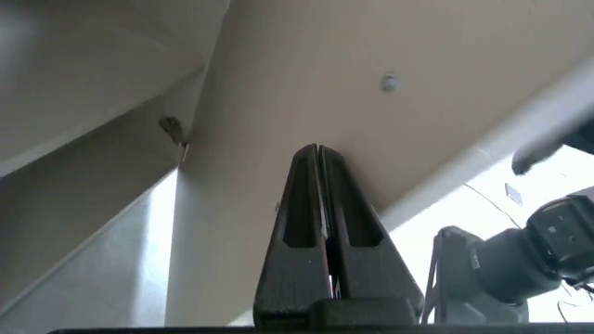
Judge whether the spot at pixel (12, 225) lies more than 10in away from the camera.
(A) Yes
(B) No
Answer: A
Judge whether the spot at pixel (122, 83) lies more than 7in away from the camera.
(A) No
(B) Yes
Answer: B
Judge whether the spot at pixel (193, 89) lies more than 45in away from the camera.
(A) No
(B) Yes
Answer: A
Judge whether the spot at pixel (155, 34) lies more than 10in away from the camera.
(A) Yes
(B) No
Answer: A
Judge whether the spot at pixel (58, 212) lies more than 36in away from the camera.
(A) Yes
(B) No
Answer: B
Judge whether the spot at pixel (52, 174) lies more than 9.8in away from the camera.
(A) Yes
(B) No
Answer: A
